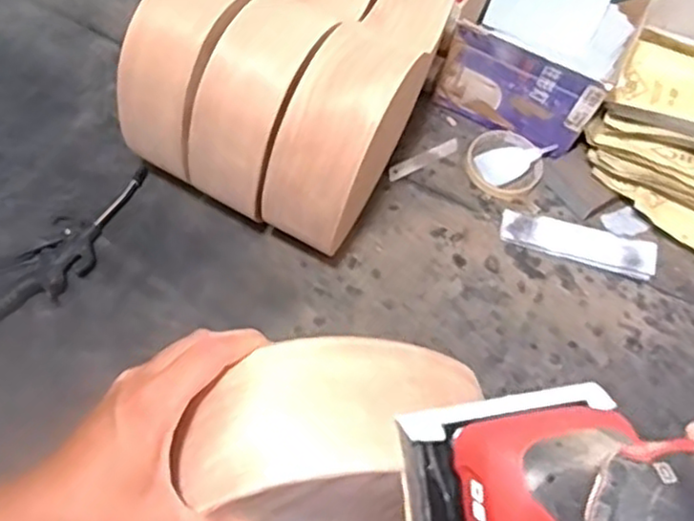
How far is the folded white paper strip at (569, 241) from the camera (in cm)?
74.3
